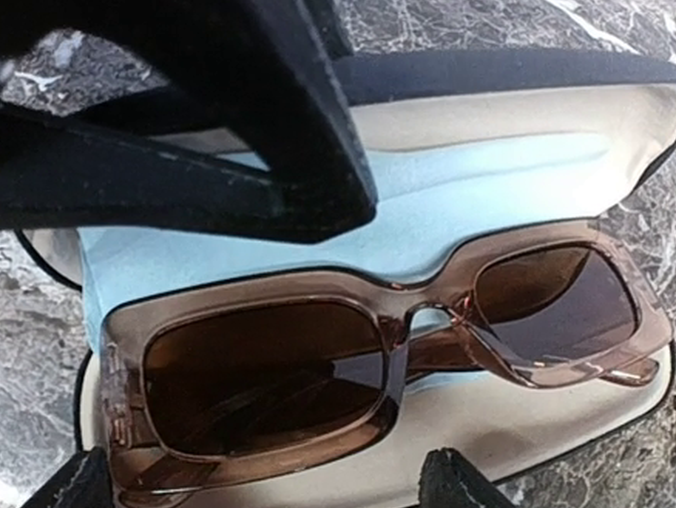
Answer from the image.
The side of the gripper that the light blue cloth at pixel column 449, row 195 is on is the right.
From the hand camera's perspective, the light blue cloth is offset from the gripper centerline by 4 cm up.
